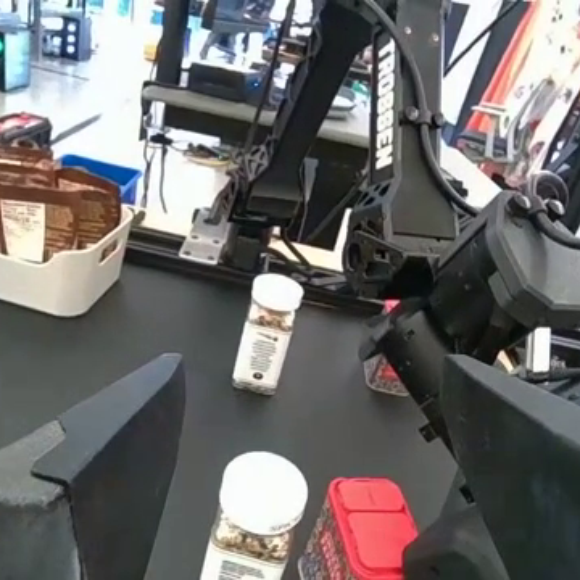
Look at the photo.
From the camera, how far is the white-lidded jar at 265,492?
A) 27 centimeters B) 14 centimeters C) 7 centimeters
A) 27 centimeters
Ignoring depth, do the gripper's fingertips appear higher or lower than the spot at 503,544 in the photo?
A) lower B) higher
B) higher
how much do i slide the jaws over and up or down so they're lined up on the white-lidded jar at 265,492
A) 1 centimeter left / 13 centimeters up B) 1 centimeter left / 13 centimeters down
B) 1 centimeter left / 13 centimeters down
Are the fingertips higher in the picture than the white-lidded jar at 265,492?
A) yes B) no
A) yes
